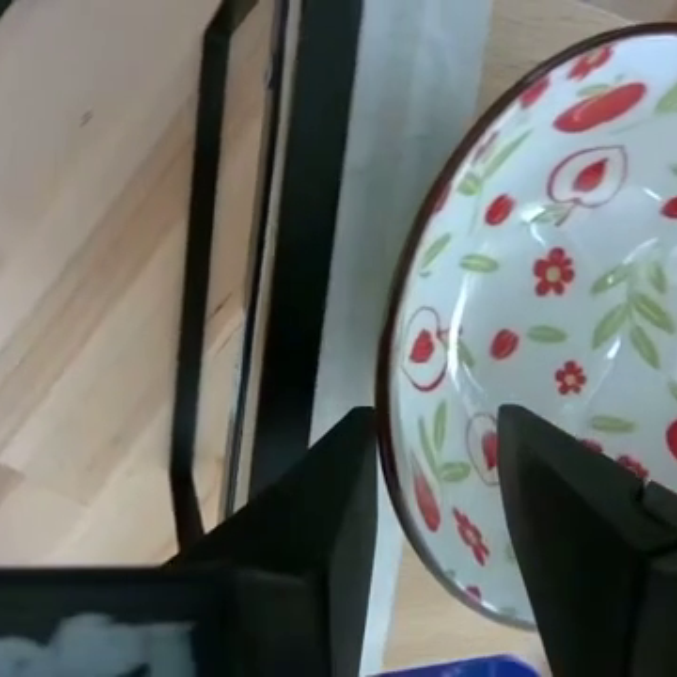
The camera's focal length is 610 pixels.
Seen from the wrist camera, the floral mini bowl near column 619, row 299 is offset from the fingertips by 4 cm right.
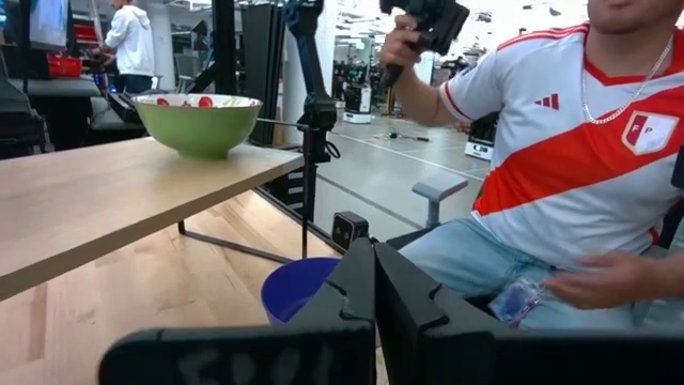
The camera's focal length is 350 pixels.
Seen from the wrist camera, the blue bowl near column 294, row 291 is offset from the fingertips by 6 cm left.
